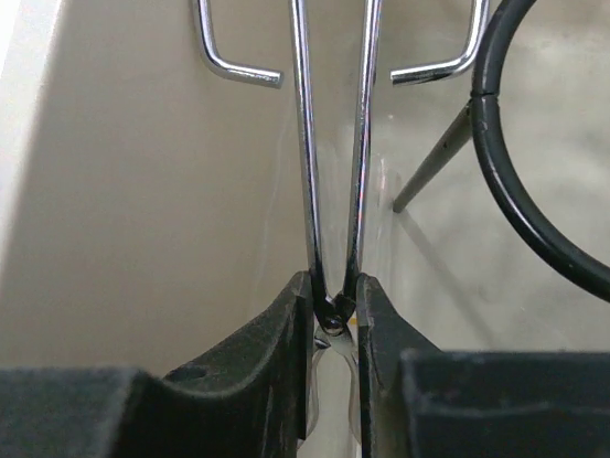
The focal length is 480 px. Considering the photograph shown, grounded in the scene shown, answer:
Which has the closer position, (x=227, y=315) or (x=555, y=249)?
(x=555, y=249)

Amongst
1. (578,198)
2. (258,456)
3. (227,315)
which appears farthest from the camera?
(578,198)

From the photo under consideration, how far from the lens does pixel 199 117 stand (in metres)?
0.140

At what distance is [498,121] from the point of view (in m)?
0.087

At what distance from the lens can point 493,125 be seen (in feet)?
0.285

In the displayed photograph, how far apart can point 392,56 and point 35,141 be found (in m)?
0.172

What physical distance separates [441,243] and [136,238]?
13.3 cm

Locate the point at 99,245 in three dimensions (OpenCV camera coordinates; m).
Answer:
(-0.044, 0.004, 0.110)

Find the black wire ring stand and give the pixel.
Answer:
[479, 117]

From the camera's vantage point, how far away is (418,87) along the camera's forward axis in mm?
219

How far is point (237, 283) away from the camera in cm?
17.0

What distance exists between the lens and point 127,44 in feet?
0.363

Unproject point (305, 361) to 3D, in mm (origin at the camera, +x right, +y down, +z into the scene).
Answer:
(0, 32, 115)

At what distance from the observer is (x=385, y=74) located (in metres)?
0.224

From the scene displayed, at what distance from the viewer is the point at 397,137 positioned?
219 mm

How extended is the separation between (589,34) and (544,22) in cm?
2.1

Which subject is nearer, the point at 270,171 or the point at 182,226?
the point at 182,226

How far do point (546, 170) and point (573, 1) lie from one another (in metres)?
0.070

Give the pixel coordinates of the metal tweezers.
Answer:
(302, 128)
